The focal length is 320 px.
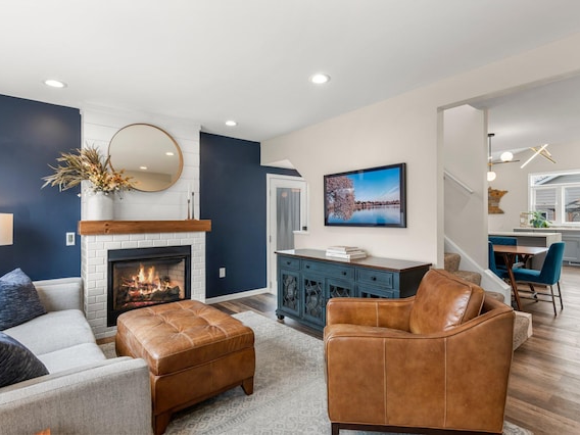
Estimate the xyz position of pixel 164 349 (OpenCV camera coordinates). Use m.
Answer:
(-0.70, 0.74, 1.79)

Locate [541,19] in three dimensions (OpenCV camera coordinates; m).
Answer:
(1.49, -1.17, 1.89)

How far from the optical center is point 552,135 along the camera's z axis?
4.96m

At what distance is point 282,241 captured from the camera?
17.2ft

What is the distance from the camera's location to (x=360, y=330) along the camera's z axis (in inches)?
68.3

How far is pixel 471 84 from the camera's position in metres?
2.56

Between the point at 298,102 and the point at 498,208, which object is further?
the point at 498,208

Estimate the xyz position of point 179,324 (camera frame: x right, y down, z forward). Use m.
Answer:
(-0.74, 0.71, 2.13)

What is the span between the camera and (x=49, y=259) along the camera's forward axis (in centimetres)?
322

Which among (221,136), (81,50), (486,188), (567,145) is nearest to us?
(81,50)

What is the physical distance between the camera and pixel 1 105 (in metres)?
3.00

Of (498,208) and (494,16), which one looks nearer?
(494,16)

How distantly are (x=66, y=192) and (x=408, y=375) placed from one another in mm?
3543

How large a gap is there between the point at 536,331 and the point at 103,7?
4.44 m

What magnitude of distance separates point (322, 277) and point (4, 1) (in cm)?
296

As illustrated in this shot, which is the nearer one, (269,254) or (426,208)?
(426,208)

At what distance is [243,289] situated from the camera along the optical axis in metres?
4.73

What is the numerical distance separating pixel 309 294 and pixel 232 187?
203cm

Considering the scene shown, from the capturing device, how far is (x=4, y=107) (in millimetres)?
3012

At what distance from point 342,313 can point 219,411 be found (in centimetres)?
98

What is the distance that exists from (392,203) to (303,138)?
1.61 m

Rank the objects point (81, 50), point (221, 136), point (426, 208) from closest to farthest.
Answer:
point (81, 50) → point (426, 208) → point (221, 136)

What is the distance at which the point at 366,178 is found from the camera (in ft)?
11.0
